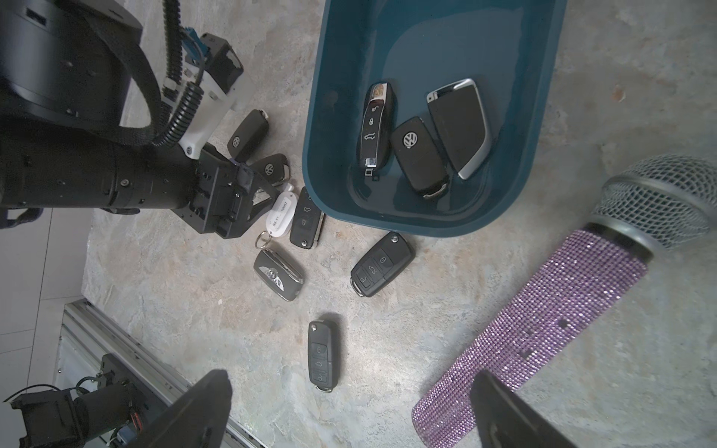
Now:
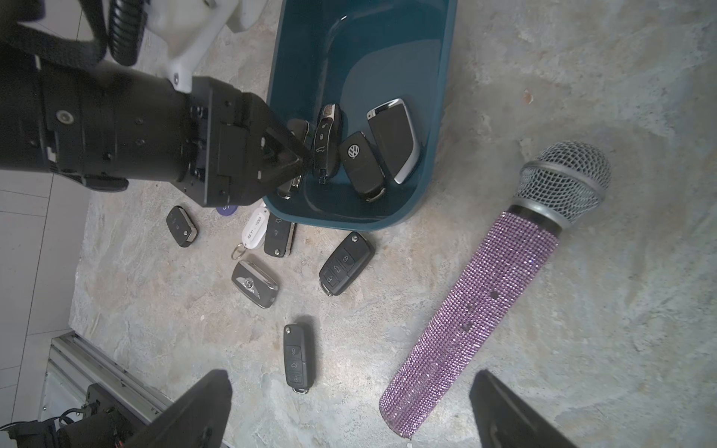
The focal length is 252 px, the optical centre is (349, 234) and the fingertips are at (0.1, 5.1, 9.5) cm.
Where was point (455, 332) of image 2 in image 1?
[510, 357]
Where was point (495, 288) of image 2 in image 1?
[565, 316]
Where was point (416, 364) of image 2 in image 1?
[459, 384]
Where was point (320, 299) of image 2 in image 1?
[349, 297]
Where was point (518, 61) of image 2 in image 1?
[612, 48]
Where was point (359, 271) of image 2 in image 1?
[396, 274]
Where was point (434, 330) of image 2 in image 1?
[483, 351]
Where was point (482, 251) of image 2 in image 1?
[550, 272]
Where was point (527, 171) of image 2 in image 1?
[619, 187]
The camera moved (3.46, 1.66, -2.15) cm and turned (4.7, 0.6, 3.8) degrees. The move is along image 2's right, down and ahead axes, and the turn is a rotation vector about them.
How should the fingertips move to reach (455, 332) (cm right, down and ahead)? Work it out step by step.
Same point in image 1: (510, 357)
Lens distortion: small
Without the rotation = (510, 357) rotated by (-4.7, -0.6, -3.8) degrees = (522, 371)
Shift in x = 522 − 455 = 67 px
Pixels from centre = 522 − 349 = 173 px
Depth = (focal length × move right − pixels from centre × move ahead) / shift = (252 × 3.46 − 173 × (-2.15)) / 67 = (871.92 − (-371.95)) / 67 = 1243.87 / 67 = 18.6 cm
Right of the camera ≈ 7.9 cm
Down from the camera ≈ 6.7 cm
Offset = (right, down, depth) − fingertips = (7.9, 6.7, 18.6) − (0.1, 5.1, 9.5) = (7.8, 1.6, 9.1) cm
Between the fingers? no
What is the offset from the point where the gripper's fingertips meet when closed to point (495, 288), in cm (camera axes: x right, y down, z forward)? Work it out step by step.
Same point in image 1: (565, 316)
Lens distortion: small
Without the rotation = (565, 316) rotated by (-4.7, -0.6, -3.8) degrees = (572, 324)
Shift in x = 572 − 495 = 77 px
Pixels from centre = 572 − 349 = 223 px
Depth = (focal length × move right − pixels from centre × move ahead) / shift = (252 × 3.46 − 223 × (-2.15)) / 77 = (871.92 − (-479.45)) / 77 = 1351.37 / 77 = 17.6 cm
Right of the camera ≈ 10.3 cm
Down from the camera ≈ 3.5 cm
Offset = (right, down, depth) − fingertips = (10.3, 3.5, 17.6) − (0.1, 5.1, 9.5) = (10.2, -1.6, 8.1) cm
Between the fingers? no
